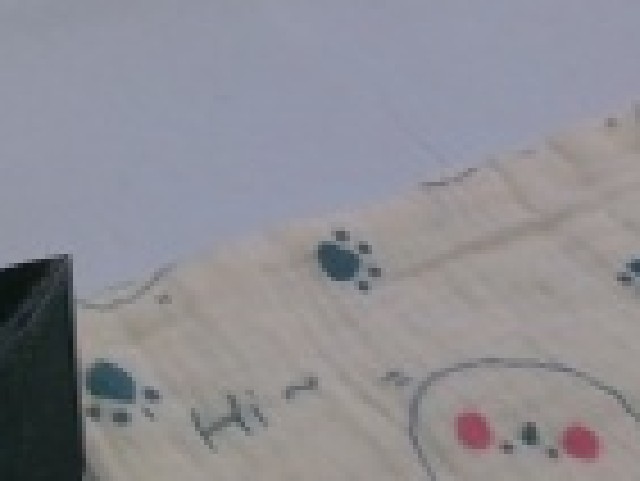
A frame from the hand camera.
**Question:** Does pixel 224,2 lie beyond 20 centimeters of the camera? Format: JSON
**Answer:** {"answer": true}

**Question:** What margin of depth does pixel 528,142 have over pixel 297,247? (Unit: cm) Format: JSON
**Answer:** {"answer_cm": 4.9}

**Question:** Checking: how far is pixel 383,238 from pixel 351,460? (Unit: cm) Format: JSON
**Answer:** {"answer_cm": 6.7}

